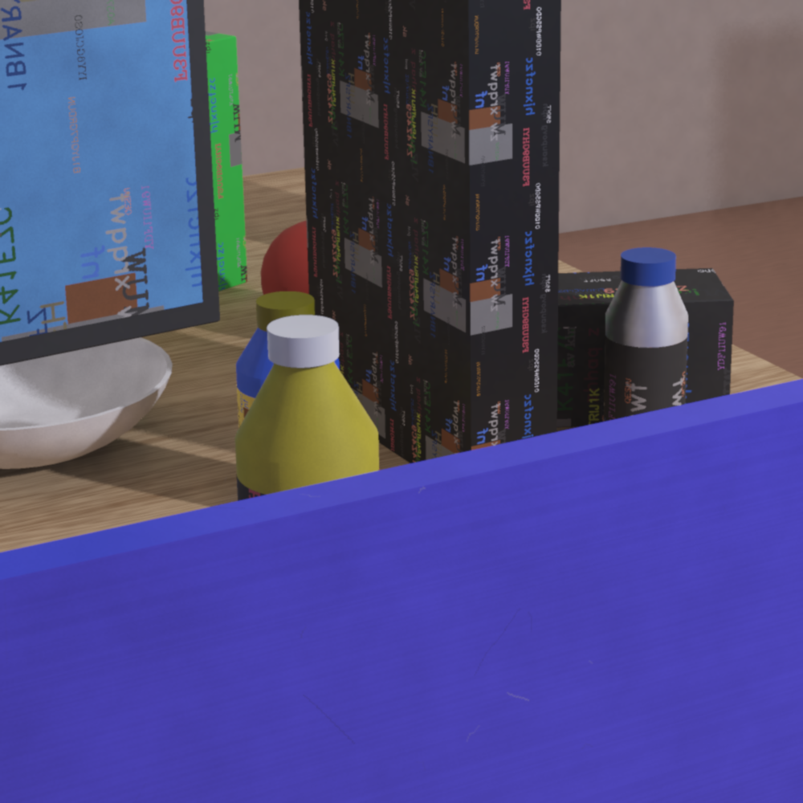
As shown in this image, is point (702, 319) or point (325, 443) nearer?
point (325, 443)

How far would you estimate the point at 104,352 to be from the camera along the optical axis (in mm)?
1248

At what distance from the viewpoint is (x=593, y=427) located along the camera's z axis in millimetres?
775

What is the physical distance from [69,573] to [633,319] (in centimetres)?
52.3

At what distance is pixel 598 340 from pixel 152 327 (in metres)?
0.305

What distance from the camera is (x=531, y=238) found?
1.068 meters

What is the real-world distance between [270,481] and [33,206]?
0.572ft

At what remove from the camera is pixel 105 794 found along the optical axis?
70.6 cm

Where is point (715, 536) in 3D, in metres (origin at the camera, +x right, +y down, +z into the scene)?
(0.120, 0.052, 0.797)

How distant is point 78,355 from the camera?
125.4 cm

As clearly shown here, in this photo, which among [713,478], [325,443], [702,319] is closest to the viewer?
[713,478]

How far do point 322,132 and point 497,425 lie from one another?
206 mm

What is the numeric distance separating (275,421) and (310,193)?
354mm

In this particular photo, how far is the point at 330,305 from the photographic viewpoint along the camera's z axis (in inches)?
47.49

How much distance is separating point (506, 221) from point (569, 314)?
0.135 meters

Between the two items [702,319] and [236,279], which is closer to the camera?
[702,319]

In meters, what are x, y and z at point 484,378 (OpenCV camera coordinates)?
(0.043, -0.012, 1.080)

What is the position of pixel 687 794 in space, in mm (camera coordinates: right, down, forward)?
(115, 157, 833)

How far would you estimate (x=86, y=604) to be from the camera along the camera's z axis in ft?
2.228

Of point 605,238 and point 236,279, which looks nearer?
point 236,279

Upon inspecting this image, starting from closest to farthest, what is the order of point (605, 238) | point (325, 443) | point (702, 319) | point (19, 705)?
point (19, 705), point (325, 443), point (702, 319), point (605, 238)

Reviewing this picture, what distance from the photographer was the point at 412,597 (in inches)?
29.11

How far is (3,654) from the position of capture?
671 millimetres
